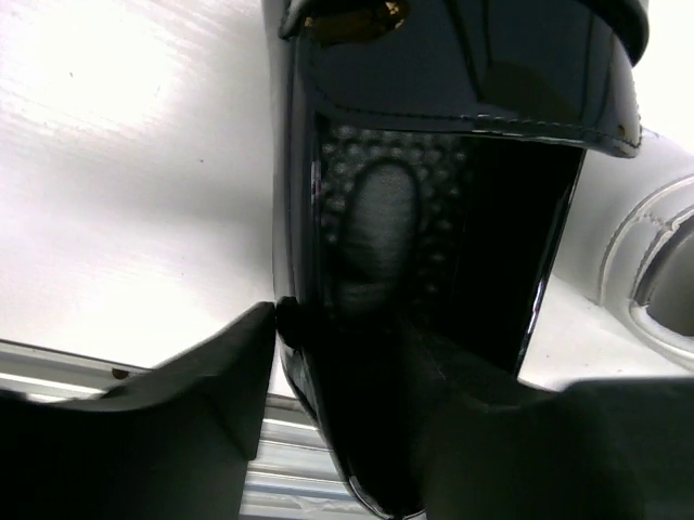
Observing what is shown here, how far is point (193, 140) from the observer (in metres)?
0.161

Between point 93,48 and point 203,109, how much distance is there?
3.9 cm

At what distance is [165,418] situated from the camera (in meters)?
0.062

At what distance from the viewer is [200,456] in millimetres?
76

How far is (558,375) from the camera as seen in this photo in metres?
0.269

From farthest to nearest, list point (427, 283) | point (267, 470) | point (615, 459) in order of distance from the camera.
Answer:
point (267, 470), point (427, 283), point (615, 459)

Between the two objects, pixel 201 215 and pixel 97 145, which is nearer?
pixel 97 145

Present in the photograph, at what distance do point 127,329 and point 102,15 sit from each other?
5.08 inches

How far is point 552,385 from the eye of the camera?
0.273 meters

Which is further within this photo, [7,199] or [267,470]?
[267,470]

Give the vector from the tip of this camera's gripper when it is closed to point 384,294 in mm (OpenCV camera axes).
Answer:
(19, -5, 19)

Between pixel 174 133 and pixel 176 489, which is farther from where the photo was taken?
pixel 174 133

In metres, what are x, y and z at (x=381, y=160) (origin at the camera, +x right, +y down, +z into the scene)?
(0.011, -0.037, 0.148)

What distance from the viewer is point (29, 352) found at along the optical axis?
0.639ft

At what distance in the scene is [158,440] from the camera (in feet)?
0.197

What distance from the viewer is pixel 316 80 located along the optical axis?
0.089m

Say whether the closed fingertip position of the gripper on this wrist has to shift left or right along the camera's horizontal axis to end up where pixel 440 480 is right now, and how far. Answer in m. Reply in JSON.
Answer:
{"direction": "right", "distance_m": 0.022}

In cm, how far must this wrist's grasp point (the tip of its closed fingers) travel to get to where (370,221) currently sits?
3.6

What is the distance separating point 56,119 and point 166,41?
4.9cm

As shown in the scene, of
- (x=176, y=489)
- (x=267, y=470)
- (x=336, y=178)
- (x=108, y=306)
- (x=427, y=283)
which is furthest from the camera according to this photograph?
(x=267, y=470)

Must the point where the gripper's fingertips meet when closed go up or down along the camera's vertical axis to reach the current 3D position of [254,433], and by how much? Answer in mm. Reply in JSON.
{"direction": "down", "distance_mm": 31}

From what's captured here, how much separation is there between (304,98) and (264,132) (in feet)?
0.261

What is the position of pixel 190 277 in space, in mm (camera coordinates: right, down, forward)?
(-72, 5, 190)

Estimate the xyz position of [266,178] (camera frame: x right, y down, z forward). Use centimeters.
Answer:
(-3.4, -3.6, 17.4)

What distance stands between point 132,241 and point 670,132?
247 millimetres

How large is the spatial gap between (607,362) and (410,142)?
21.8 centimetres

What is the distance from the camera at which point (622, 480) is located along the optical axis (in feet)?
0.101
